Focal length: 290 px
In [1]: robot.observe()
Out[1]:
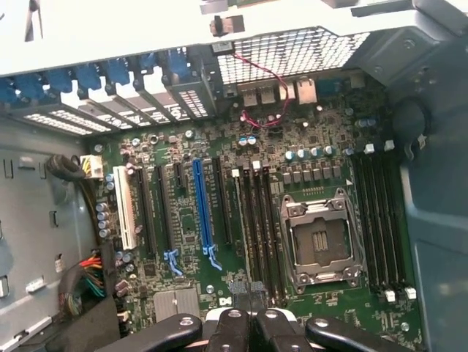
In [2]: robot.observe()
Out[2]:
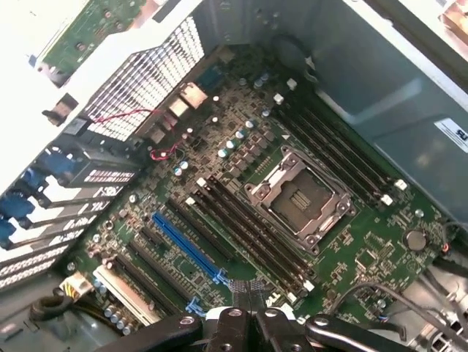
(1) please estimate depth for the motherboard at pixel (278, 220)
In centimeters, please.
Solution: About 30.4 centimetres.
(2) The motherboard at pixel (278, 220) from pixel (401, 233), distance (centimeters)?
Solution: About 13.0 centimetres.
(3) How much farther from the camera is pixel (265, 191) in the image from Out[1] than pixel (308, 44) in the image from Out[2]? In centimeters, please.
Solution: 6.1 centimetres.
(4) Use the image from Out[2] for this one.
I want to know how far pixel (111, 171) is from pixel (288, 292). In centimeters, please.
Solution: About 20.6 centimetres.
